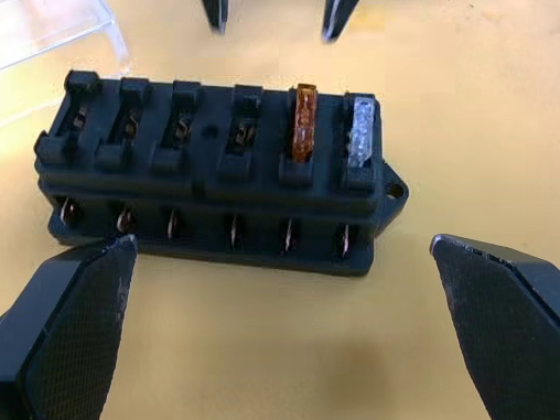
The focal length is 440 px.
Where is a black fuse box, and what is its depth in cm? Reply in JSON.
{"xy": [183, 165], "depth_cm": 11.2}
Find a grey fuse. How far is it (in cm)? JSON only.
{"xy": [359, 144], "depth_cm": 10.8}
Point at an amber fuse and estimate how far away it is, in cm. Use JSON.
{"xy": [305, 108], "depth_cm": 11.2}
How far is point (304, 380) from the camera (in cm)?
10.8
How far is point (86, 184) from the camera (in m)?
0.115
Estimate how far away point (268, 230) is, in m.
0.121
